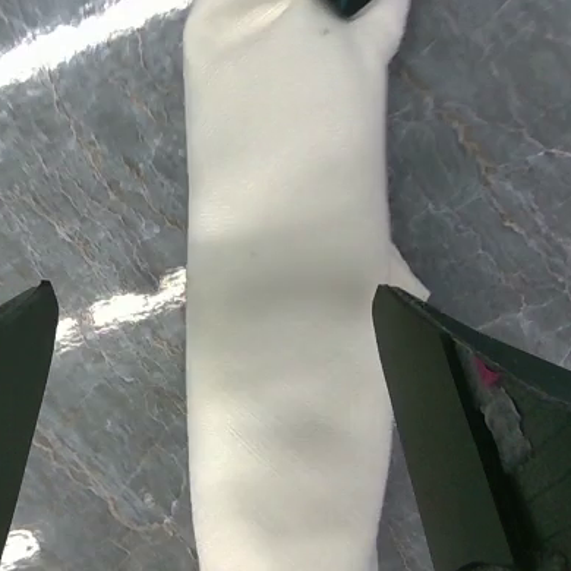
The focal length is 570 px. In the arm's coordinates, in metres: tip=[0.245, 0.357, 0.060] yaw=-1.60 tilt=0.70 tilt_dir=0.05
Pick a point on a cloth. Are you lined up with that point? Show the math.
Cloth: pixel (290, 248)
Where the gripper would land if lowered vertically: (218, 281)
Gap right in the picture: about 0.021 m
Gap up in the picture: about 0.011 m
Picture right, in the arm's axes = (cos(yaw), sin(yaw)) = (cos(-1.60), sin(-1.60)) = (-0.029, -1.000)
Picture up, in the arm's axes = (-sin(yaw), cos(yaw)) = (1.000, -0.029)
Move = gap right * picture right + gap up * picture up = 0.021 * (-0.029, -1.000) + 0.011 * (1.000, -0.029) = (0.010, -0.021) m
Goal = tip + move = (0.245, 0.357) + (0.010, -0.021) = (0.255, 0.336) m
Distance to move = sqrt(0.010^2 + (-0.021)^2) = 0.023 m
Lined up (within 0.02 m)? 0.023 >= 0.02, so no
